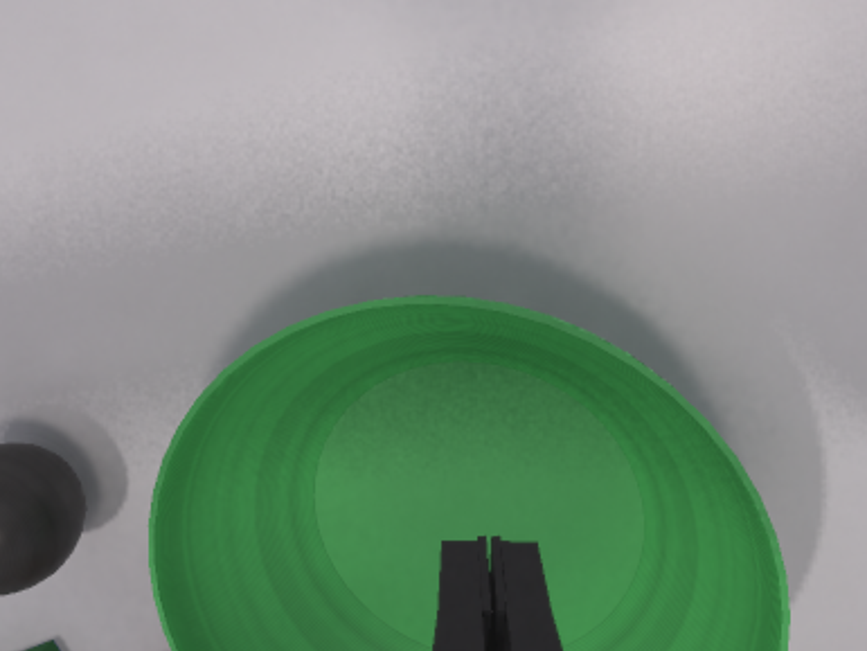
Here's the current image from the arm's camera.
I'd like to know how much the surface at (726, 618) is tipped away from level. 52°
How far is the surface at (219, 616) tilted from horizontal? 57°
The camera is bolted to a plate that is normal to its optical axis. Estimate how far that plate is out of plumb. 67°
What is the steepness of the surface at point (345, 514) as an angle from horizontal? 0°
